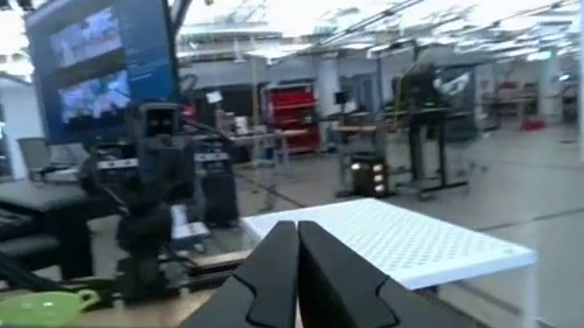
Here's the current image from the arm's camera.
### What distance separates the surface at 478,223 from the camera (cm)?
382.3 cm

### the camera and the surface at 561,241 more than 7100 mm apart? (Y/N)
N

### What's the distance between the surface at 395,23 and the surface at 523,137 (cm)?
221.4 cm

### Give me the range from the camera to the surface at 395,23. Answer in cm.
558.3 cm

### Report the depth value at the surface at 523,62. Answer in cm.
590.1 cm

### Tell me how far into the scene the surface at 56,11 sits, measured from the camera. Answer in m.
1.163 m

